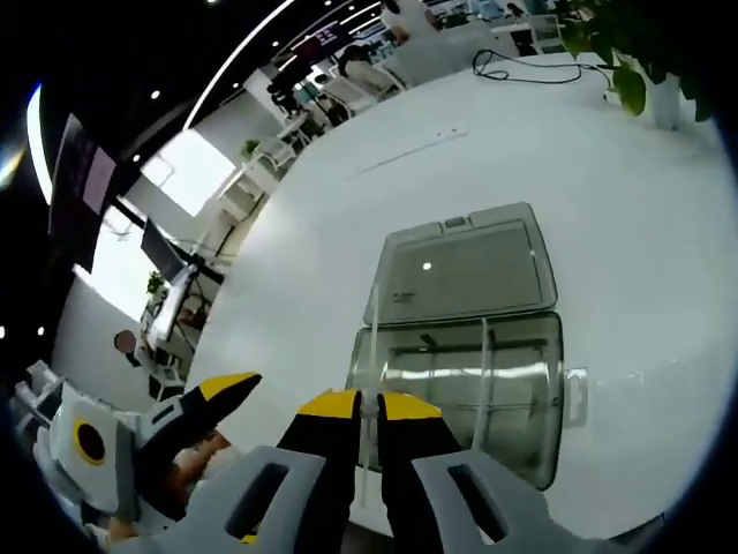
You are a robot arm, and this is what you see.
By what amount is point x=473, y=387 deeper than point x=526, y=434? 4.6cm
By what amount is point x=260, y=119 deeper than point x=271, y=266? 398.0cm
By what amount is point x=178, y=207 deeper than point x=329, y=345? 316.1cm
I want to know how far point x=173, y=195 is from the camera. 335.2cm
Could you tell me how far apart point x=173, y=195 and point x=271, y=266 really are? 484.4cm
